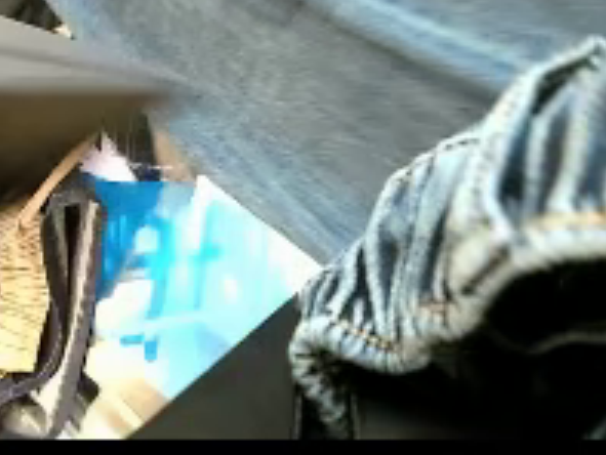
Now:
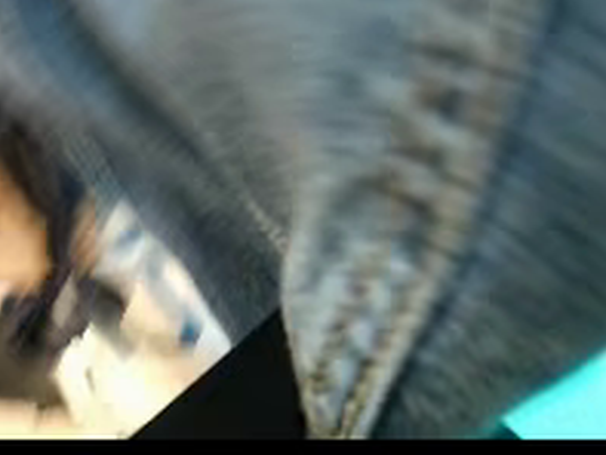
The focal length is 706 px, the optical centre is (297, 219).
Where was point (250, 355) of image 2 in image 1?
on the gripper
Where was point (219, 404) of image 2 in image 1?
on the gripper
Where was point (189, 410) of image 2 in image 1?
on the gripper
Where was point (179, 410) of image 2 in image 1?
on the gripper
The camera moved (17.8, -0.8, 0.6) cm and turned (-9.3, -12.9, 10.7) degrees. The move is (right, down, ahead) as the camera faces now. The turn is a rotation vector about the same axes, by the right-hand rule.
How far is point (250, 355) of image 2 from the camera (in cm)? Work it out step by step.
In image 1: it moves with the camera, so can't triangulate
Estimated depth ≈ 12.8 cm
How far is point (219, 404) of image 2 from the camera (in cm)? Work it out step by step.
In image 1: it moves with the camera, so can't triangulate
Estimated depth ≈ 10.9 cm
